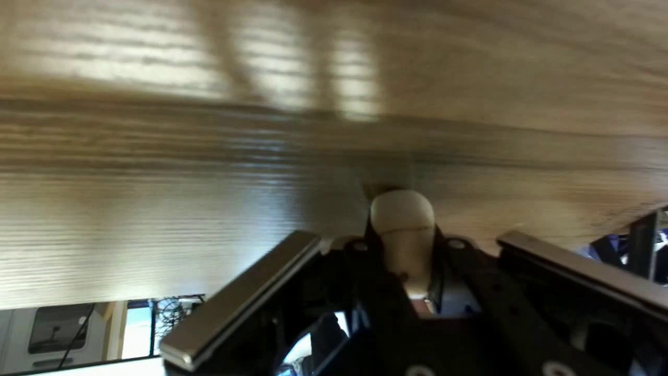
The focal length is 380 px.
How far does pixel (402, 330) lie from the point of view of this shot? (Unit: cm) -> 8.0 cm
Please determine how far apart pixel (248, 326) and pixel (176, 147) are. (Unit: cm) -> 5.0 cm
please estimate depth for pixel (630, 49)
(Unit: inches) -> 3.7 in
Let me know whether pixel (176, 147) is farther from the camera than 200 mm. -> no
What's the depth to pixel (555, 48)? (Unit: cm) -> 9.1 cm
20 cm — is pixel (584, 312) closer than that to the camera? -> yes
